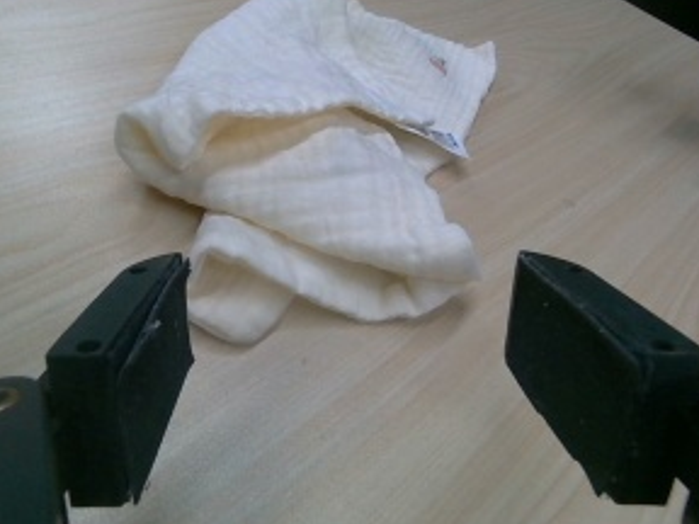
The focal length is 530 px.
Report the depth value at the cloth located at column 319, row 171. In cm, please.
19.1 cm

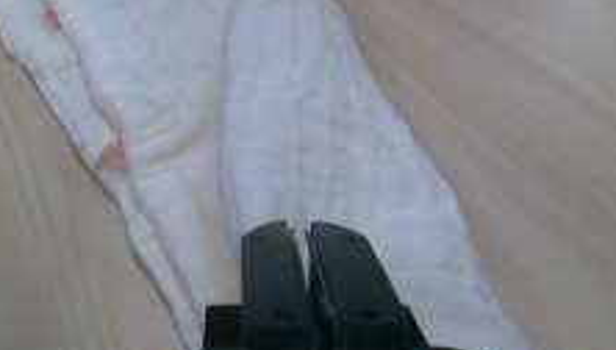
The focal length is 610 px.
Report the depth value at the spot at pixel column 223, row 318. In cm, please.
8.5 cm

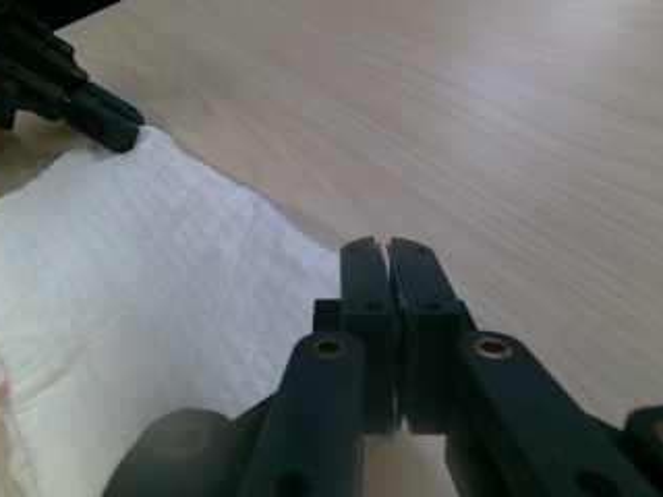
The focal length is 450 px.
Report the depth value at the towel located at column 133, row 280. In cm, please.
22.1 cm

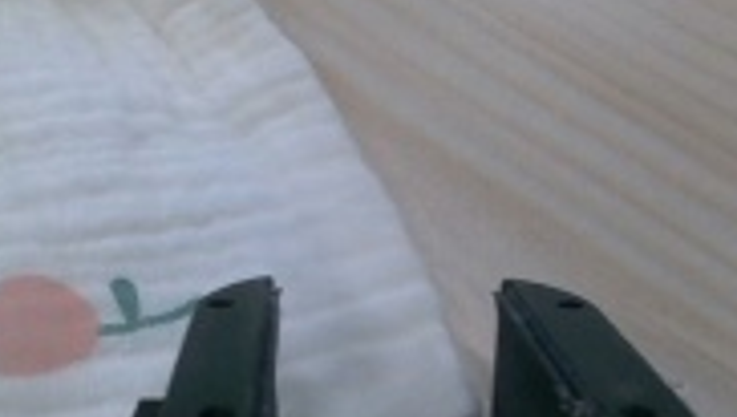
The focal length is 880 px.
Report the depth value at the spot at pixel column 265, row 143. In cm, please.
12.6 cm

